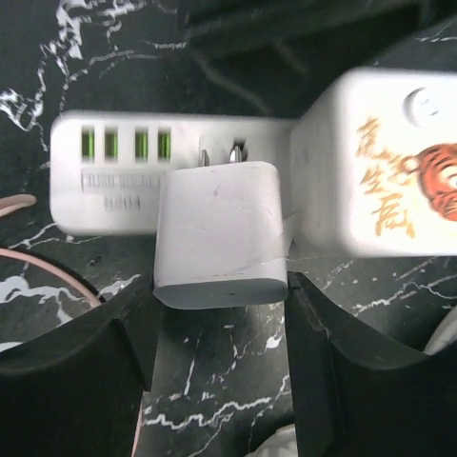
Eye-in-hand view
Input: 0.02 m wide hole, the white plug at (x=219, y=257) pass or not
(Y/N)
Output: N
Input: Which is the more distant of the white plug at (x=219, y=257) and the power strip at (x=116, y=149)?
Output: Farther: the power strip
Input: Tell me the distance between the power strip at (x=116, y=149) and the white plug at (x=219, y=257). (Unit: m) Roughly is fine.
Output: Roughly 0.06 m.
